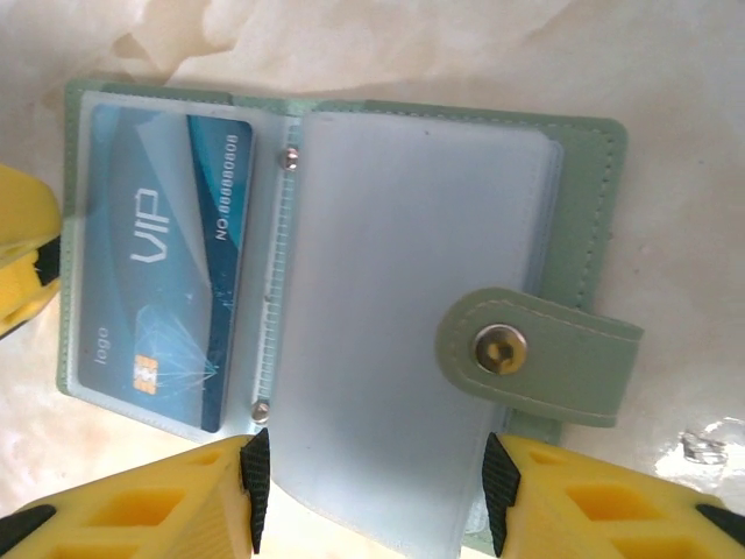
If you packed items into a bag while scanning the picture left to right, would the bluish card @ (169, 174) go in after the metal snap stud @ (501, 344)?
Answer:
No.
Suppose the picture is rotated 270 degrees counterclockwise. Is the metal snap stud then in the bottom or top half?
Answer:
Bottom.
Which way, left or right, should you tell someone standing in front of the camera and facing it to turn so the bluish card @ (169, 174) is straight ahead?
Answer:
Right.
